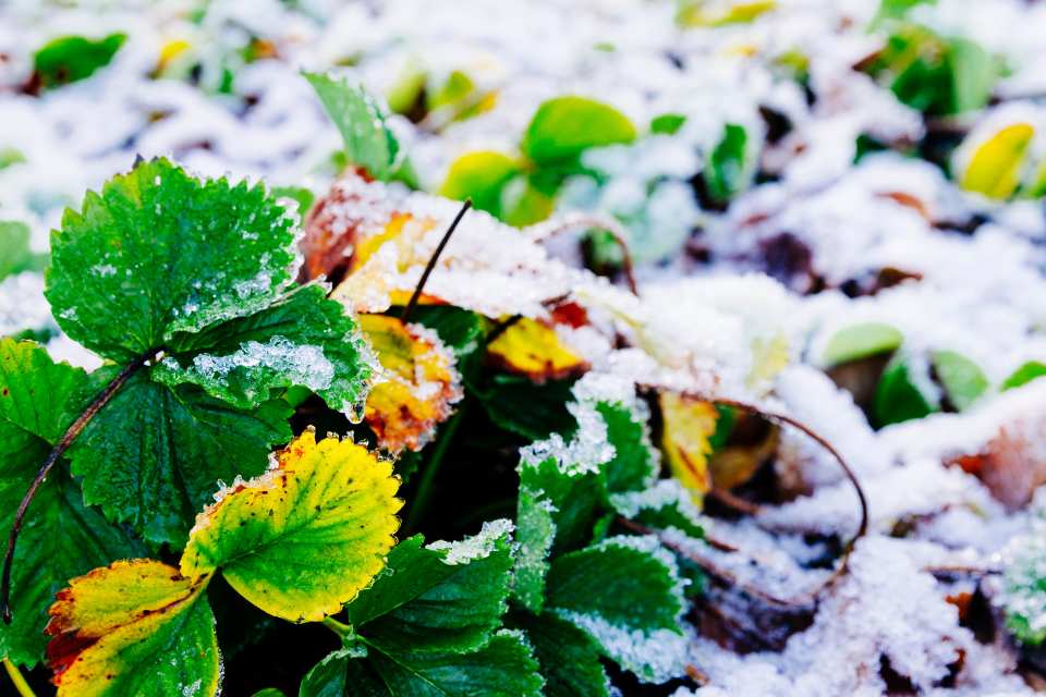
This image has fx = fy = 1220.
Question: What's the grasp width for the green leaf at <166, 259>? A rough figure will do.
Answer: 0.04m

Question: dist the curled dry leaf at <409, 383> to the brown twig at <815, 439>? A rough figure will do.
Answer: 0.09m

Question: What's the range from the camera to the yellow leaf at <301, 530>? A rough figure will do.
Answer: 0.21m

Question: How far is the green leaf at <166, 259> from the yellow leaf at <301, 530>? A rough figure will do.
Answer: 0.05m

